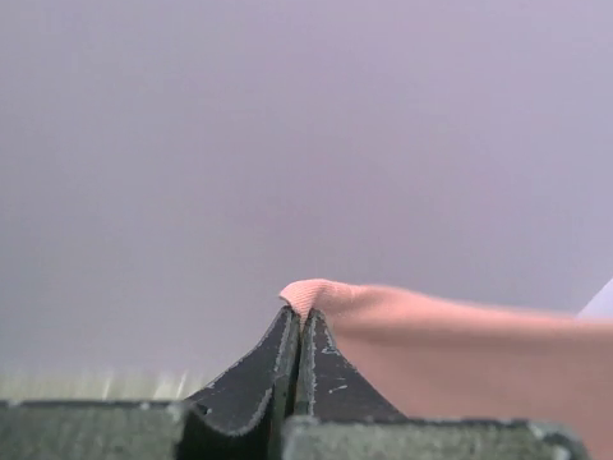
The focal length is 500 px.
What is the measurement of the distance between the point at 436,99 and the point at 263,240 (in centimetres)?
26.4

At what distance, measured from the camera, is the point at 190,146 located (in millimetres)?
528

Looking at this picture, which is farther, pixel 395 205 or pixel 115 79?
pixel 395 205

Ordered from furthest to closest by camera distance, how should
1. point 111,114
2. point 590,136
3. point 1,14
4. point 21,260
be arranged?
point 590,136 → point 21,260 → point 111,114 → point 1,14

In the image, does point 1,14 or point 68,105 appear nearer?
point 1,14

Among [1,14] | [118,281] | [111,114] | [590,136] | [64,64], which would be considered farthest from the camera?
[590,136]

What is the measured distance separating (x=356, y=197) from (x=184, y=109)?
0.760ft

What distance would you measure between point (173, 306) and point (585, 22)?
0.59 m

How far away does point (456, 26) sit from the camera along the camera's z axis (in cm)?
51.7

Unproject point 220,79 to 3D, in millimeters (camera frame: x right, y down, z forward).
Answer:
(-83, -144, 494)

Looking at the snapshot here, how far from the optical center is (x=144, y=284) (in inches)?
24.65

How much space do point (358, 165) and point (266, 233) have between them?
0.14 metres

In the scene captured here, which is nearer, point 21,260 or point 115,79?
point 115,79

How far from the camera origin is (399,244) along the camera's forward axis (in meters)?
0.69

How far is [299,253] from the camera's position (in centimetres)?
65.6

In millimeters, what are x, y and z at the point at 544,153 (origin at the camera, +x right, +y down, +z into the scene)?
(315, -100, 654)

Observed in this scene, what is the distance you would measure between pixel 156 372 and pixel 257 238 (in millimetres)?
262

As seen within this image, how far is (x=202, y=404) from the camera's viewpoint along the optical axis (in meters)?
0.08

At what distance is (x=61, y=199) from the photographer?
0.53 m

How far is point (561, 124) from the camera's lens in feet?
2.06

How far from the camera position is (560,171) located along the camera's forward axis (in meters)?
0.68

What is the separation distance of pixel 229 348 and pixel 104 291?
0.21 metres

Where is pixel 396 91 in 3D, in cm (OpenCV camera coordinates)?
(9.8, -14.9, 54.6)
